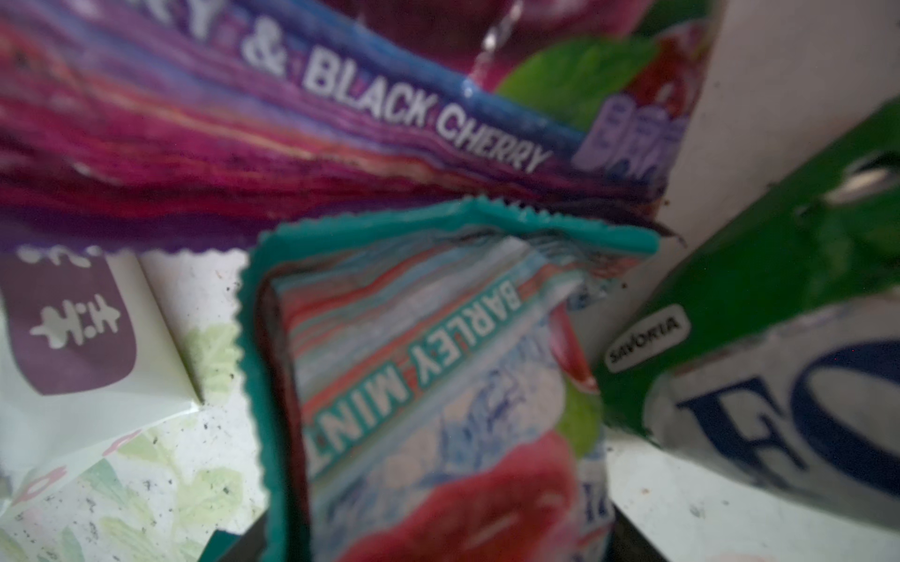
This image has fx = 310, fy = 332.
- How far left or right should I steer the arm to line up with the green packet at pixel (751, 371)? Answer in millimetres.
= 55 to the right
